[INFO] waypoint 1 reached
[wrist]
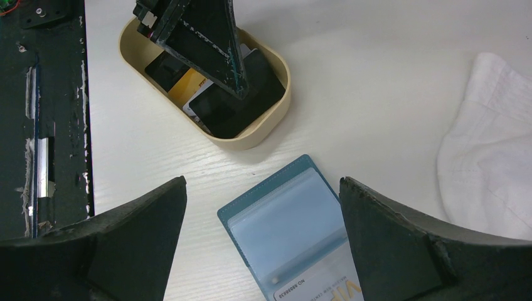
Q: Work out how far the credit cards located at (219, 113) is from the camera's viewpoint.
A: 0.275 m
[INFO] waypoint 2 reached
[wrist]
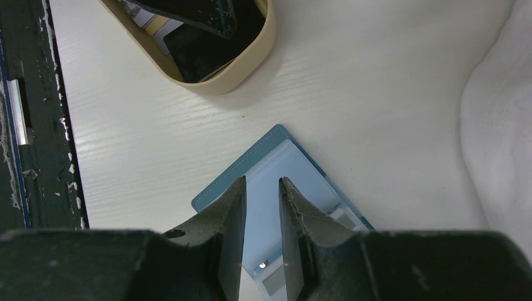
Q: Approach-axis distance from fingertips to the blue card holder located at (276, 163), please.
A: 0.049 m
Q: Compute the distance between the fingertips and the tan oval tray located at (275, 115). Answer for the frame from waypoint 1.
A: 0.113 m
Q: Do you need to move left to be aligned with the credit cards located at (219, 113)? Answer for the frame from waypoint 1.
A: yes
